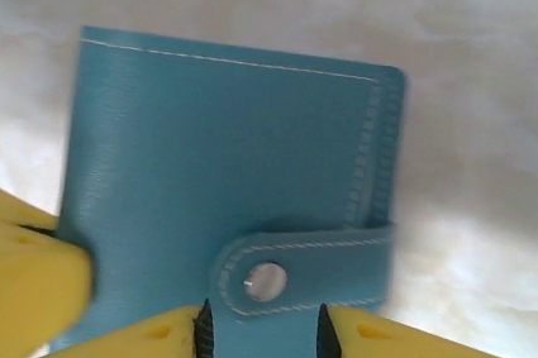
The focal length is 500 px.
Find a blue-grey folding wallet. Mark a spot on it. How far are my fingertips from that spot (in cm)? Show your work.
Where the fingertips would meet: at (265, 330), depth ≈ 9.3 cm
Blue-grey folding wallet: at (229, 180), depth ≈ 11.1 cm
Forward = object depth - fingertip depth = 11.1 - 9.3 = 1.8 cm
Right of the fingertips ≈ -0.8 cm
Down from the fingertips ≈ -2.7 cm
Straight-line distance = sqrt(forward^2 + right^2 + down^2) = sqrt(1.8^2 + (-0.8)^2 + (-2.7)^2) = 3.3 cm
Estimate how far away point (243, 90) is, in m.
0.108
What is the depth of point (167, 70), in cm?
10.4
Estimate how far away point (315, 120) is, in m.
0.114
